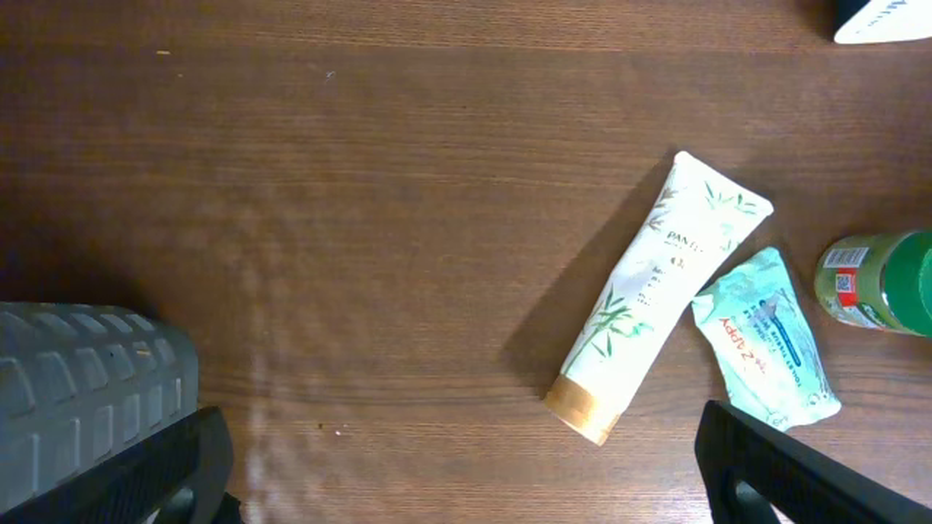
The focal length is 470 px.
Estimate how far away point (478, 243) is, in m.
0.35
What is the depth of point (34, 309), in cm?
23.4
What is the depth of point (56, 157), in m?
0.35
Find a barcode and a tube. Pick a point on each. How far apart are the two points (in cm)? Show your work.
Barcode: at (846, 256), depth ≈ 32.3 cm
Tube: at (707, 213), depth ≈ 33.0 cm
Gap across the image ≈ 9.9 cm
Depth gap = 33.0 − 32.3 = 0.7 cm
Straight-line distance = √(gap across the image² + depth gap²) = √(9.9² + 0.7²) = 9.9 cm
